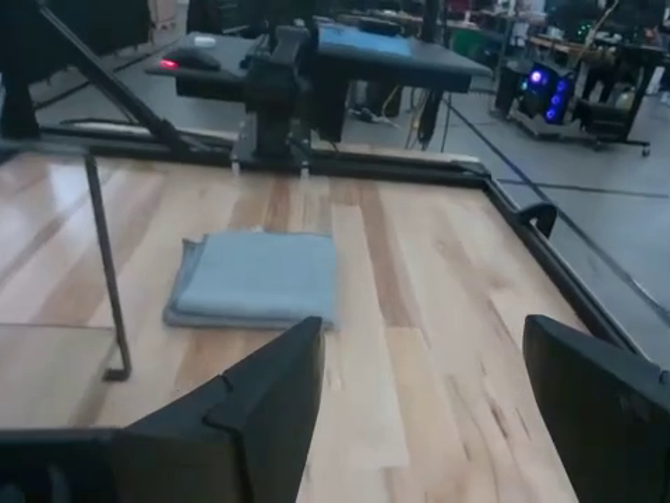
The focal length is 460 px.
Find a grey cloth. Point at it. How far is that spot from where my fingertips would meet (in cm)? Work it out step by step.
Where the fingertips would meet: pixel (424, 331), depth: about 10.9 cm
Grey cloth: pixel (257, 277), depth: about 45.4 cm
Forward = object depth - fingertip depth = 45.4 - 10.9 = 34.5 cm
Right of the fingertips: about -13.4 cm
Down from the fingertips: about 0.5 cm
Total distance = sqrt(forward^2 + right^2 + down^2) = sqrt(34.5^2 + (-13.4)^2 + 0.5^2) = 37.0 cm
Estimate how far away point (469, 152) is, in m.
3.828
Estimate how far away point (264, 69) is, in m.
0.656
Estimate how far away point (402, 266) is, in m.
0.548
